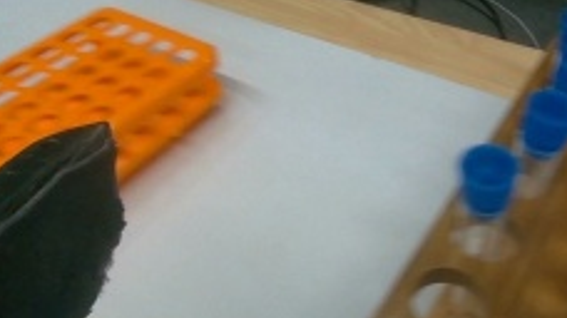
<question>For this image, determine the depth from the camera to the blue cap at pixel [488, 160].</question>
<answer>Approximately 15.4 centimetres.</answer>
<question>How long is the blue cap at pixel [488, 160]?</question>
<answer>Approximately 2.1 centimetres.</answer>
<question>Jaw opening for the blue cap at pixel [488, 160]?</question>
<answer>Approximately 1.4 centimetres.</answer>
